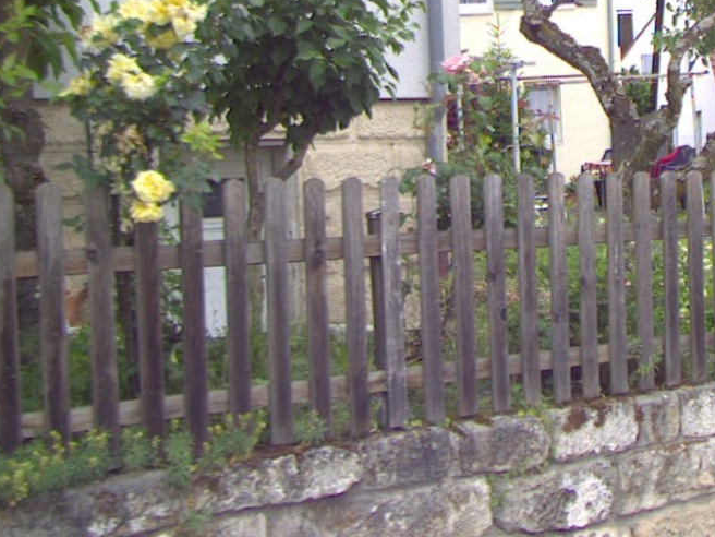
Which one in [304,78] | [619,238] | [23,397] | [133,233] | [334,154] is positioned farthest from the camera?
[334,154]

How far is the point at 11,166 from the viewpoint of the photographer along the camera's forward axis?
3.90 m

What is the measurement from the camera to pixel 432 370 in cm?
367

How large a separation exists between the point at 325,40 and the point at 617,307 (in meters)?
1.66

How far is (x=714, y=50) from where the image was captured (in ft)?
17.2

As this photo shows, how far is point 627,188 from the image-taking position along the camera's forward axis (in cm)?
398

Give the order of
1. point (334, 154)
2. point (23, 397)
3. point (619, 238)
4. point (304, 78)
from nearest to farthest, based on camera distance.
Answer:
point (23, 397)
point (619, 238)
point (304, 78)
point (334, 154)

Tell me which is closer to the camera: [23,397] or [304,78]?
[23,397]

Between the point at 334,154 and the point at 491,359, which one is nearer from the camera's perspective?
the point at 491,359

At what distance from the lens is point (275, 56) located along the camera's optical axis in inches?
192

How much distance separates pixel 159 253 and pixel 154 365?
454 mm

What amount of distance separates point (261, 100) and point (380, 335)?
184 centimetres

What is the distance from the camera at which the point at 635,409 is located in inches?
155

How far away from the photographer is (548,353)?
3.85 meters

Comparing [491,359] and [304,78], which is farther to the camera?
[304,78]

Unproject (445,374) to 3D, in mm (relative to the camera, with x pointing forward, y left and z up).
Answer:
(3716, -309, -353)

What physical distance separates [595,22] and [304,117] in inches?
567

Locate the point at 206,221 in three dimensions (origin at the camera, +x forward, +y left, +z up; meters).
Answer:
(3.30, 0.44, 0.14)

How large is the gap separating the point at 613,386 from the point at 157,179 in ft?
6.20

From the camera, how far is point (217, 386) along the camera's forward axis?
384 cm

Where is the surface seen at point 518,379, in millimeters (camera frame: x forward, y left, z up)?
(3840, -584, -385)

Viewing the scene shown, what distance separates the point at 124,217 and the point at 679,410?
223 cm

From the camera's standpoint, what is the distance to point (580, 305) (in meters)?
3.95
